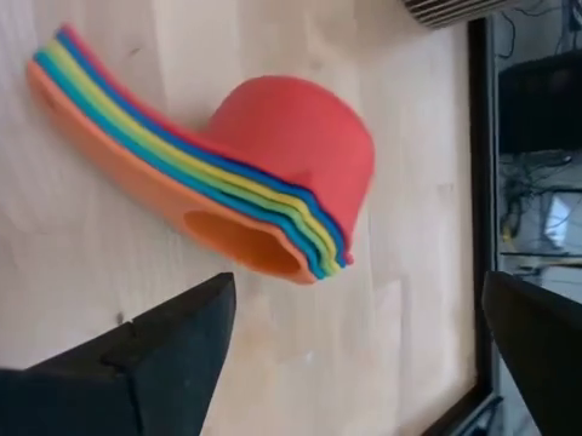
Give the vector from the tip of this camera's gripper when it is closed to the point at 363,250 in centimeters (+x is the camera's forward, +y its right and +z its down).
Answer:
(18.0, 3.5, 0.4)

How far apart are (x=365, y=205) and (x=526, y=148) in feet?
7.063

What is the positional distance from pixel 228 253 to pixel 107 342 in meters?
0.122

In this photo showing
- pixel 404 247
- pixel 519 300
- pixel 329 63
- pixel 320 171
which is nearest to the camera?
pixel 519 300

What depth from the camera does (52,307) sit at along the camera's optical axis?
16.9cm

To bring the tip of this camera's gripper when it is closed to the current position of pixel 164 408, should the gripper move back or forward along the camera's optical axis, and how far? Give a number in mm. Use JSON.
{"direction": "back", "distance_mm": 38}

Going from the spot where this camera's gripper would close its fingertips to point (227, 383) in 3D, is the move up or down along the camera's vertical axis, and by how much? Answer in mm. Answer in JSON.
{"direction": "down", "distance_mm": 73}

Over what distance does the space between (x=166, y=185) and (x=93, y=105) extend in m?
0.039

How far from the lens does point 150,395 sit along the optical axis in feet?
0.216

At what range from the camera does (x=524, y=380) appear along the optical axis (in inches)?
3.32

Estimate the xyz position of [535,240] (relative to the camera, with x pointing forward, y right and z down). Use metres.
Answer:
(2.332, 1.528, 0.139)

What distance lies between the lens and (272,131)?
15.2cm

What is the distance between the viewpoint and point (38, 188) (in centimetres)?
16.4

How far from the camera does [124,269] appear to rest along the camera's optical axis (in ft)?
0.610

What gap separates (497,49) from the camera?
14.43 inches

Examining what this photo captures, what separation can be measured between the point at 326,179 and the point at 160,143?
64 millimetres

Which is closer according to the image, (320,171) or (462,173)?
(320,171)

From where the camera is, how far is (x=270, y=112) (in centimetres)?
15.6

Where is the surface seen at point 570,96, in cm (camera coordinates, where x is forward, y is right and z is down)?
(183.7, 138.9, -60.7)

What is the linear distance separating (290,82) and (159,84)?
0.225 feet

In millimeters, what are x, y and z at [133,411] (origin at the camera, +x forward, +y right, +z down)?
(62, -24, 30)

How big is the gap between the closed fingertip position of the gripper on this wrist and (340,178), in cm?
6.2

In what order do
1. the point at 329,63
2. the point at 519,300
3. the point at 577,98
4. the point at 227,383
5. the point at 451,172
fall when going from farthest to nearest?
1. the point at 577,98
2. the point at 451,172
3. the point at 329,63
4. the point at 227,383
5. the point at 519,300

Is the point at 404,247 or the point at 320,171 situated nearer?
the point at 320,171

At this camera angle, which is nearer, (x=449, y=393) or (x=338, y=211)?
(x=338, y=211)

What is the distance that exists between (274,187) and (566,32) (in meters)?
2.631

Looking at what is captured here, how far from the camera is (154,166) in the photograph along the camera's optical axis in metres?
0.153
